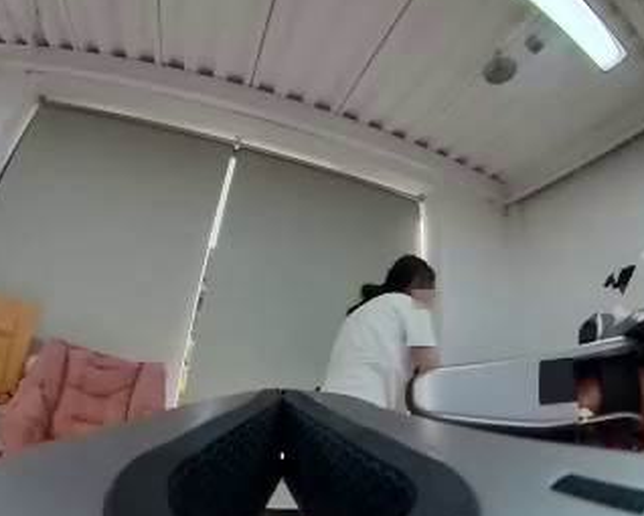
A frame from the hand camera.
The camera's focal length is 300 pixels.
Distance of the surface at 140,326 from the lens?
63.4 inches.

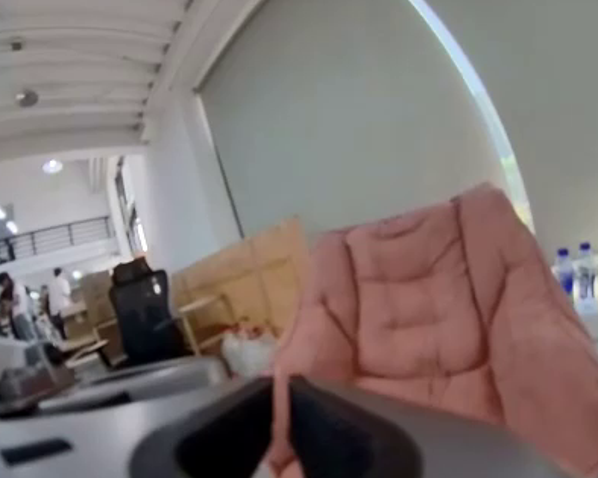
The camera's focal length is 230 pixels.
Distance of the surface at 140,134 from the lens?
89.7 inches.

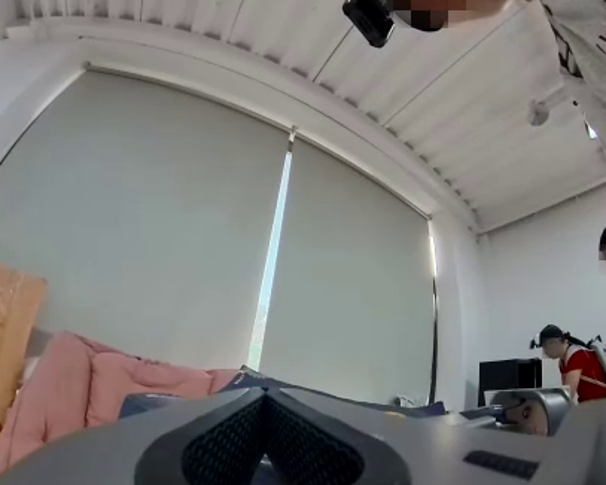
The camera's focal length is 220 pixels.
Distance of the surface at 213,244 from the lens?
40.7 inches.

